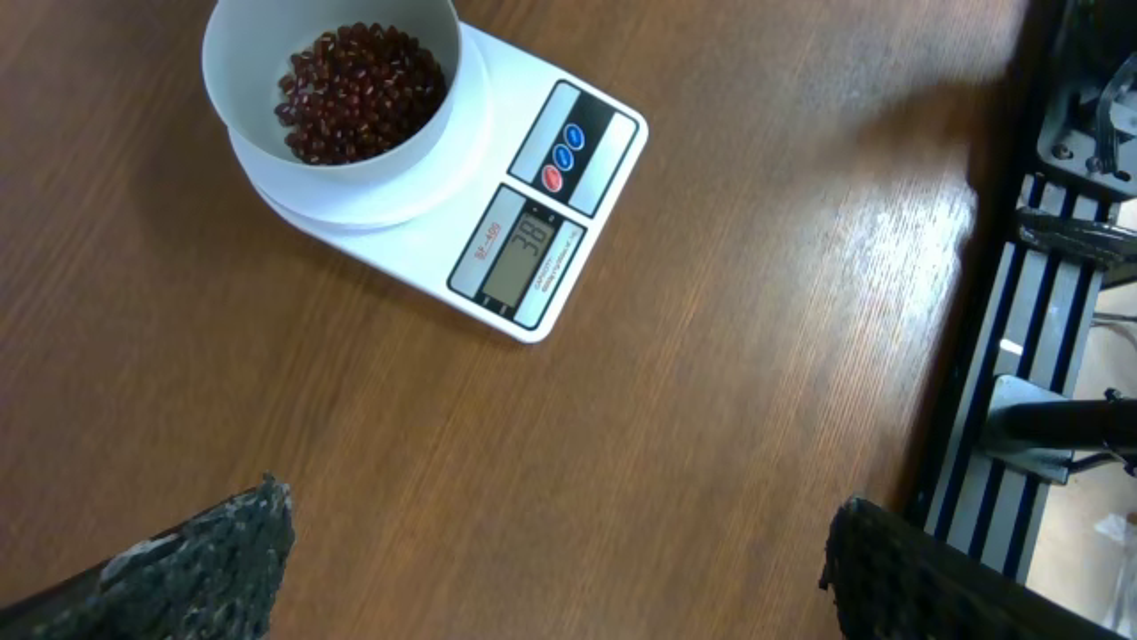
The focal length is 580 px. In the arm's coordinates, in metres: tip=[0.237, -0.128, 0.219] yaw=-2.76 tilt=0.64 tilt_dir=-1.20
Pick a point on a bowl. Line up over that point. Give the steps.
Bowl: at (340, 80)
Going straight down, the gripper lands at: (563, 459)
Error right in the image ≈ -0.122 m
Error up in the image ≈ 0.196 m
Image right, in the arm's axes = (cos(yaw), sin(yaw)) = (cos(-2.76), sin(-2.76)) = (-0.928, -0.372)
Image up, in the arm's axes = (-sin(yaw), cos(yaw)) = (0.372, -0.928)
Move = error right × image right + error up × image up = -0.122 × (-0.928, -0.372) + 0.196 × (0.372, -0.928) = (0.186, -0.137) m
Goal = tip + move = (0.237, -0.128) + (0.186, -0.137) = (0.423, -0.265) m
Length of the move = √(0.186² + (-0.137)²) = 0.231 m
Already lined up (within 0.02 m)? 0.231 ≥ 0.02, so no
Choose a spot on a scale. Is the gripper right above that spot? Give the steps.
Scale: at (535, 233)
Going straight down, the gripper lands at: (563, 459)
Error right in the image ≈ -0.017 m
Error up in the image ≈ 0.124 m
Image right, in the arm's axes = (cos(yaw), sin(yaw)) = (cos(-2.76), sin(-2.76)) = (-0.928, -0.372)
Image up, in the arm's axes = (-sin(yaw), cos(yaw)) = (0.372, -0.928)
Move = error right × image right + error up × image up = -0.017 × (-0.928, -0.372) + 0.124 × (0.372, -0.928) = (0.062, -0.109) m
Goal = tip + move = (0.237, -0.128) + (0.062, -0.109) = (0.299, -0.237) m
Length of the move = √(0.062² + (-0.109)²) = 0.125 m
Lined up (within 0.02 m)? 0.125 ≥ 0.02, so no
